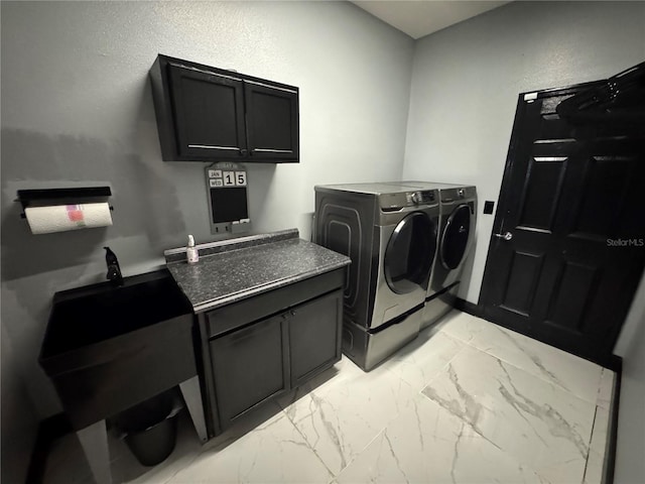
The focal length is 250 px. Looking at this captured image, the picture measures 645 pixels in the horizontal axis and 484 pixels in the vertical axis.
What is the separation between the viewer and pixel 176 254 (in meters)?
1.57

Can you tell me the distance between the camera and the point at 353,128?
233 cm

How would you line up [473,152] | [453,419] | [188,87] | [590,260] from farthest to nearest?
[473,152], [590,260], [453,419], [188,87]

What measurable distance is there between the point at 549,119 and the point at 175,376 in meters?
2.98

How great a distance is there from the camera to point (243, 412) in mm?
1396

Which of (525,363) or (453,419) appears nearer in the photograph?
(453,419)

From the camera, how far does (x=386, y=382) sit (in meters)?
1.84

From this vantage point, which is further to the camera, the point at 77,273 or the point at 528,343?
the point at 528,343

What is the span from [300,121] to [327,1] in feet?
2.89

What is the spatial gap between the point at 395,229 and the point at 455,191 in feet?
2.78

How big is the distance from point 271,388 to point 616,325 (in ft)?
8.37

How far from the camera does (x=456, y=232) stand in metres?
2.23

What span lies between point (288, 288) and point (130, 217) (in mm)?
971

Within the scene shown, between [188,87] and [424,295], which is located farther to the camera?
[424,295]

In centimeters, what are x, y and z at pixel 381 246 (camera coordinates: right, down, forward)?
(37, 3, 159)

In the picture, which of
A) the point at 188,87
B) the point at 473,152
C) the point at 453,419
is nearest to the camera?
the point at 188,87

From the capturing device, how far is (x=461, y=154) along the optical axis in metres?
2.48

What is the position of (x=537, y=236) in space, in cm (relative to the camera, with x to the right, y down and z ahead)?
(181, -5, 214)

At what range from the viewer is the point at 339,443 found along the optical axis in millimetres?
1435

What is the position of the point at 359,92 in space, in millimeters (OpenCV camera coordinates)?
(330, -1342, 2283)

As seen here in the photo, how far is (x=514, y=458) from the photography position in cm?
138

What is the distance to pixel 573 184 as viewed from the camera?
6.33ft

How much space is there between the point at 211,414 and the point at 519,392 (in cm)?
200
